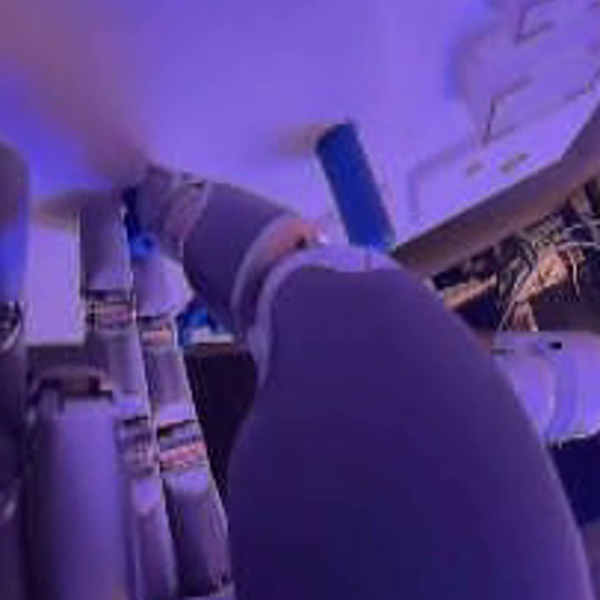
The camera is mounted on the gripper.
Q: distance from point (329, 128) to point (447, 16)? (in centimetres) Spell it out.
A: six centimetres
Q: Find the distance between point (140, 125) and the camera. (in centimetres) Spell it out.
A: eleven centimetres
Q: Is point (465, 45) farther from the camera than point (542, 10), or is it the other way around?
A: point (465, 45)
